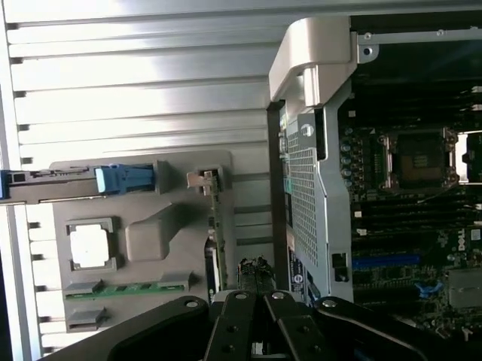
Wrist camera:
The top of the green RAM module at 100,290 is 2.8 cm above the work surface.
